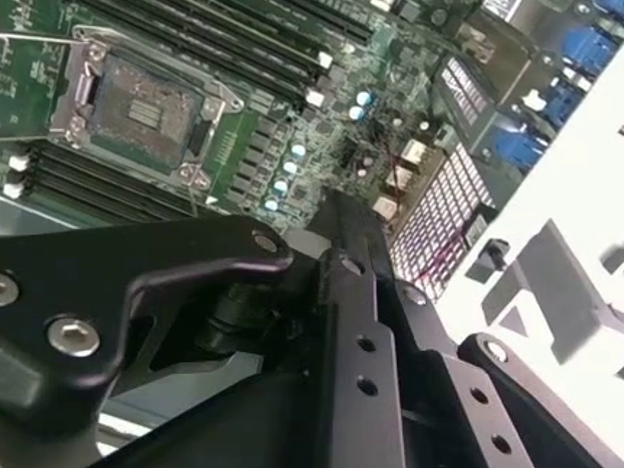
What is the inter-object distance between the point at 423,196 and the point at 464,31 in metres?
0.092

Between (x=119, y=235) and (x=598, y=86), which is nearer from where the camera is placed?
(x=119, y=235)

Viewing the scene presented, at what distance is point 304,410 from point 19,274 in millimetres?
44

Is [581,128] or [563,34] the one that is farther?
[563,34]

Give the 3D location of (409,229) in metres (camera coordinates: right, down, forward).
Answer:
(0.055, -0.002, 0.328)

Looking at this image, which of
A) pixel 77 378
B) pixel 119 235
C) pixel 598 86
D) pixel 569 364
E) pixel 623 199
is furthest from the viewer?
pixel 623 199

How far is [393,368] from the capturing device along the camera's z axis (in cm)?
9.2

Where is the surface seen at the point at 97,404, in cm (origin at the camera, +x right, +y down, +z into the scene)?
(-2.7, 2.2, 7.1)

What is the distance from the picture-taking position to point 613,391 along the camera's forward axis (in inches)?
18.62

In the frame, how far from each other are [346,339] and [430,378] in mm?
19

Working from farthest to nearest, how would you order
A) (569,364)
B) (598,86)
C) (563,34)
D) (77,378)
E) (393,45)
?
(393,45) > (569,364) > (563,34) > (598,86) > (77,378)

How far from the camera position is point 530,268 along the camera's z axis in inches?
13.38

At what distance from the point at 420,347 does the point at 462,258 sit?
11.6 centimetres

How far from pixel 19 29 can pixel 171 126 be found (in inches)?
3.87

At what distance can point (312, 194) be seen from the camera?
0.372 m

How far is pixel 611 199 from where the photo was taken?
0.378 m

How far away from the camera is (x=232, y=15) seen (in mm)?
316

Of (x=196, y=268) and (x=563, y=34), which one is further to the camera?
(x=563, y=34)

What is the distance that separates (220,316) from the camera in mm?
109

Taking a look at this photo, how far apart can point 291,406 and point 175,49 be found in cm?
28.4

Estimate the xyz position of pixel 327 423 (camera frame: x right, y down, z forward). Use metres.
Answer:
(0.002, 0.024, 0.073)

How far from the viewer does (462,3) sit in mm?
310

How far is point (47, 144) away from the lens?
14.01 inches
